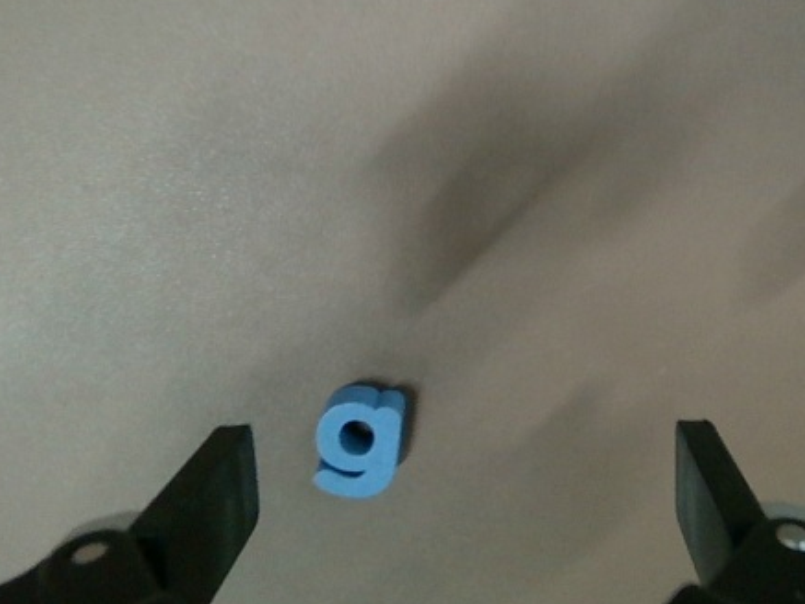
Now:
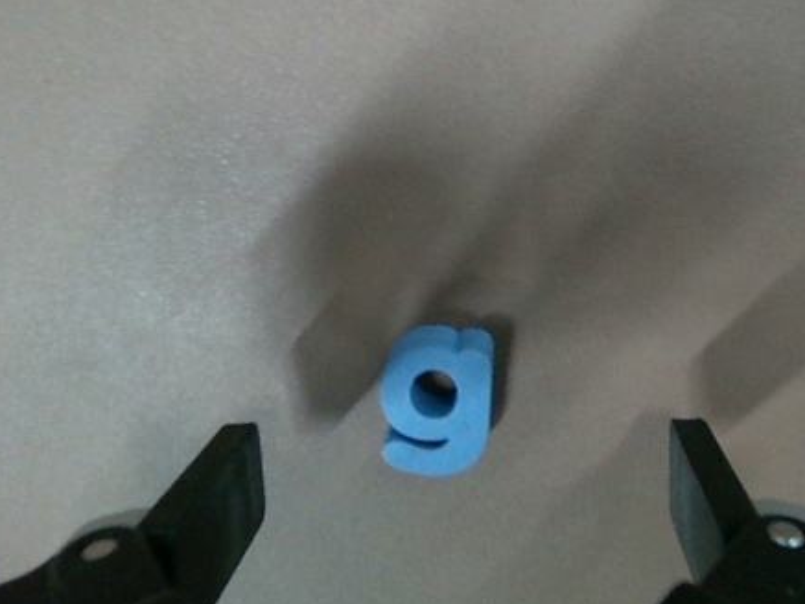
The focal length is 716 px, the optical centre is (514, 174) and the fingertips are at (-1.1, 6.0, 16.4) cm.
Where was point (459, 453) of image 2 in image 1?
[372, 482]
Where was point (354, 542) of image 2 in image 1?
[286, 543]
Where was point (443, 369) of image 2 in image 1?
[364, 420]
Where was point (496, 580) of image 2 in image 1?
[393, 578]
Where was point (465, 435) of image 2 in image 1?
[377, 469]
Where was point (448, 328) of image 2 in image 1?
[372, 389]
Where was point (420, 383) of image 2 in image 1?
[347, 429]
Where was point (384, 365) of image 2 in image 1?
[321, 411]
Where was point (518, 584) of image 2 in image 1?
[412, 582]
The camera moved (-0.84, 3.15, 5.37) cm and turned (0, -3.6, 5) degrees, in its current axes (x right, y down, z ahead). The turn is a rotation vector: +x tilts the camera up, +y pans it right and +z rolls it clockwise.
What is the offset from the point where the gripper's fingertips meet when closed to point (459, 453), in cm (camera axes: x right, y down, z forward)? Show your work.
Match in image 1: (372, 482)
Lens distortion: small
With the camera's turn undone = (372, 482) rotated by (0, 3.6, -5) degrees = (445, 488)
Shift in y = 488 - 453 = 35 px
Pixels from centre = 488 - 174 = 314 px
Depth = (focal length × move down - pixels from centre × move ahead) / shift = (716 × 3.15 - 314 × 5.37) / 35 = (2255.4 - 1686.18) / 35 = 569.22 / 35 = 16.3 cm
Right of the camera = (x - centre x) × depth / focal length = (459 - 514) × 16.3 / 716 = -1.3 cm
Down from the camera = (y - centre y) × depth / focal length = (453 - 174) × 16.3 / 716 = 6.4 cm
From the fingertips = (right, down, depth) - fingertips = (-1.3, 6.4, 16.3) - (-1.1, 6.0, 16.4) = (-0.2, 0.4, -0.1) cm
If I closed now, would that point be between the fingertips? yes
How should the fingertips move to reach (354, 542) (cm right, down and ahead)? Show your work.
Match in image 1: (286, 543)
Lens distortion: small, but the parallax is too slight for a reliable depth
Depth ≈ 17.2 cm
Right of the camera = (x - centre x) × depth / focal length = (354 - 514) × 17.2 / 716 = -3.8 cm
Down from the camera = (y - centre y) × depth / focal length = (542 - 174) × 17.2 / 716 = 8.8 cm
From the fingertips = (right, down, depth) - fingertips = (-3.8, 8.8, 17.2) - (-1.1, 6.0, 16.4) = (-2.7, 2.8, 0.8) cm
If I closed now, would that point be between the fingertips? no
